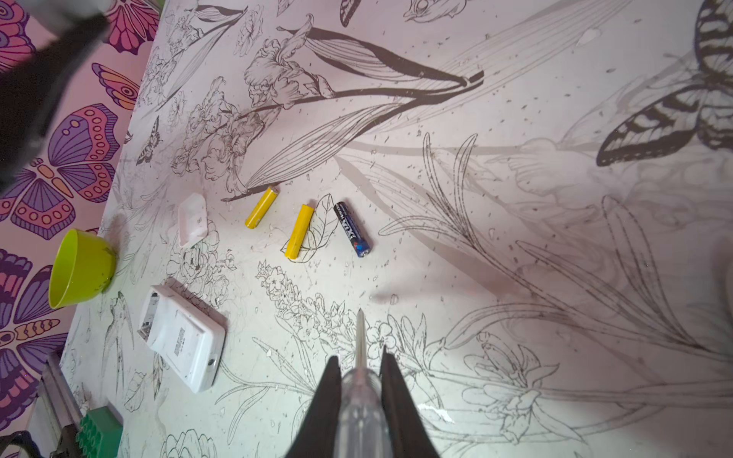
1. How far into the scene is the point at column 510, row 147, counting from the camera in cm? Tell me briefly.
Estimated at 14.8 cm.
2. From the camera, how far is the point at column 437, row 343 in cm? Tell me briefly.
Close to 14.9 cm.
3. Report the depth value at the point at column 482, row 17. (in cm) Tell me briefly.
Somewhere near 17.1 cm.
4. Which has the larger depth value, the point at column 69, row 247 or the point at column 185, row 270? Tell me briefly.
The point at column 69, row 247, I'd say.
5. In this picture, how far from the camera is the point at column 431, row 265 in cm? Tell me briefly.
15.9 cm from the camera.
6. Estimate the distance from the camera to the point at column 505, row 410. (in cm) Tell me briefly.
About 12.7 cm from the camera.
